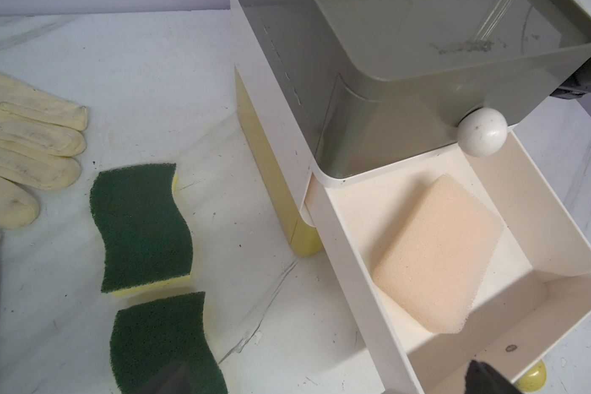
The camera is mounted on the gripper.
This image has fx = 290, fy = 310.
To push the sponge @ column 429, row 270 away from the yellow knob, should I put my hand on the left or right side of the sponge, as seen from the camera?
right
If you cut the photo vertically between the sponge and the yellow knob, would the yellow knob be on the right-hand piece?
yes
